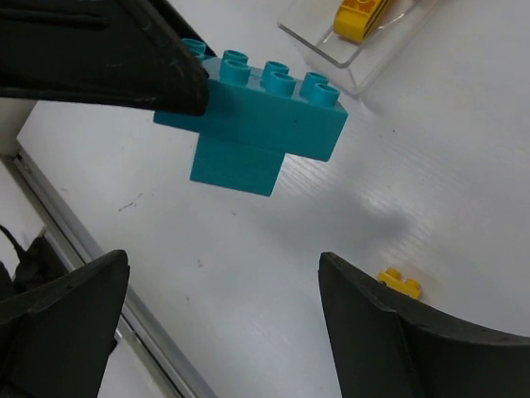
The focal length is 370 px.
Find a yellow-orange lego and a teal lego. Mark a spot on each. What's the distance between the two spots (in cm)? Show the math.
Yellow-orange lego: pixel (390, 277), depth: about 28.2 cm
Teal lego: pixel (262, 111), depth: about 12.1 cm
Offset in the image plane: about 13.7 cm
Depth offset = 28.2 - 12.1 = 16.1 cm
Distance = sqrt(offset in the image plane^2 + depth offset^2) = sqrt(13.7^2 + 16.1^2) = 21.1 cm
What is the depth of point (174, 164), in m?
0.43
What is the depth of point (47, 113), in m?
0.55
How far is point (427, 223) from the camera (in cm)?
29.9
